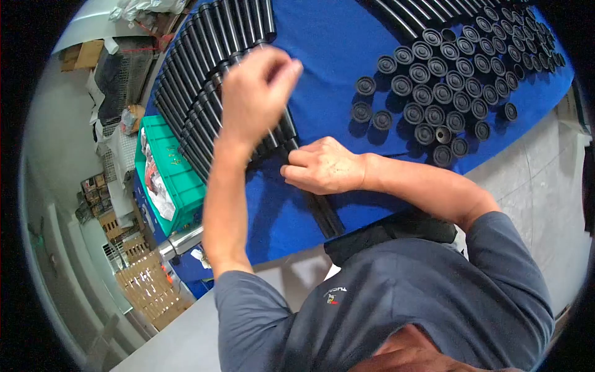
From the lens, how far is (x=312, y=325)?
0.189 metres

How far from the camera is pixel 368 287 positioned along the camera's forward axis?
8.91 inches

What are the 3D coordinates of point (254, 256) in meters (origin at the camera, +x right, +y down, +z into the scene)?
(-0.176, 0.221, 0.576)

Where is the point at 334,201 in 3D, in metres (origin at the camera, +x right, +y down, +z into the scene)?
(0.054, 0.027, 0.380)

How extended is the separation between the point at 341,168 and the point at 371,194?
0.420 ft

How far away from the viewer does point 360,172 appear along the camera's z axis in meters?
0.288

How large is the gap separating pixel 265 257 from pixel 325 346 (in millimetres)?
423

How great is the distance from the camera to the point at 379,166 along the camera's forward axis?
0.284 m

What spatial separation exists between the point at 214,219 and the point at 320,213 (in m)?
0.216

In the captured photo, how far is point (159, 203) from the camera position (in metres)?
0.584

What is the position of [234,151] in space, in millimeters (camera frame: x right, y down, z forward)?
(-89, -45, 213)

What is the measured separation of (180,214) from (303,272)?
681mm

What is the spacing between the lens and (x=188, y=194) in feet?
1.613

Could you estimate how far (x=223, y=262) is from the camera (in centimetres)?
27.7

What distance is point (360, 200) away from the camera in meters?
0.373

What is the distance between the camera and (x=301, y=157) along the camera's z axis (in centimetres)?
28.6
